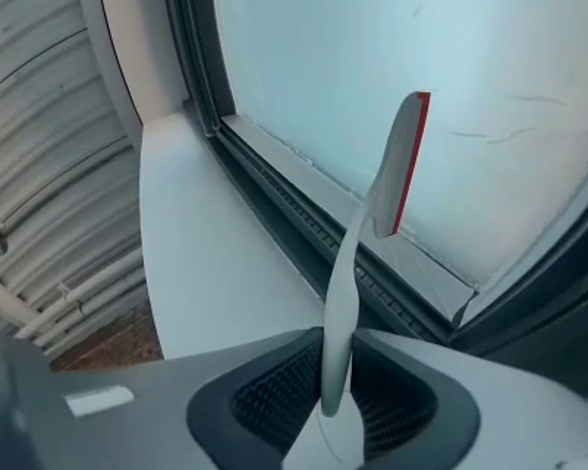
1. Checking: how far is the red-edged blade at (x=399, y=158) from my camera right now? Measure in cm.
10.3 cm
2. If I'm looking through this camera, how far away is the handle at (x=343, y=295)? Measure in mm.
103 mm
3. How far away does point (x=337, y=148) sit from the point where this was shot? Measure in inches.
10.6 in
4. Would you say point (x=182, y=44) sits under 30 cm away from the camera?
no
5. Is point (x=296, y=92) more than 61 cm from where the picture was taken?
no
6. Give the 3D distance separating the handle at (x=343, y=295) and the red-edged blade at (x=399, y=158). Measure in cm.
7.7 cm
